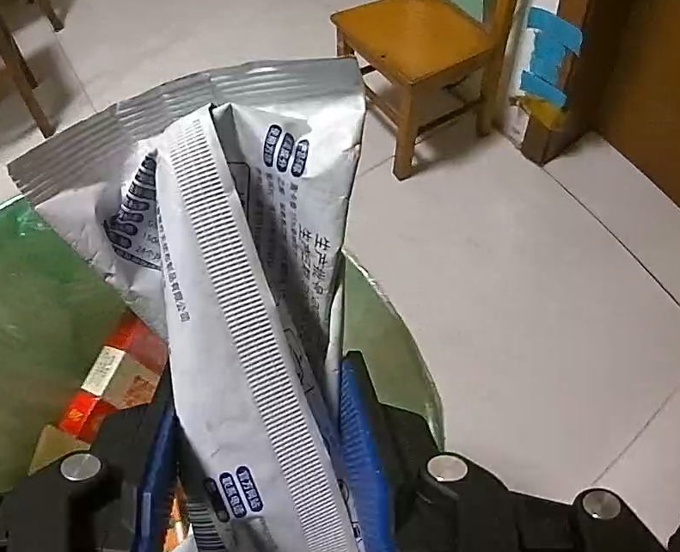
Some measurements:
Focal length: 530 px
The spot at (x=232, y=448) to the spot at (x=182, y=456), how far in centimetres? 1.0 cm
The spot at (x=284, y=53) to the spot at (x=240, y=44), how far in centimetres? 15.2 cm
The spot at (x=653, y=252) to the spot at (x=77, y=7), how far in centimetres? 204.3 cm
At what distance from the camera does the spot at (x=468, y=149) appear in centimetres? 119.0 cm
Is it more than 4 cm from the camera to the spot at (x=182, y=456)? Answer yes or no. yes
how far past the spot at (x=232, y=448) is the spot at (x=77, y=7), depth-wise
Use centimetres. 154.3 cm
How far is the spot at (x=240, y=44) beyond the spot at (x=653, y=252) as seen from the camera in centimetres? 39.9 cm
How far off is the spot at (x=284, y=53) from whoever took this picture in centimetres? 140.3 cm
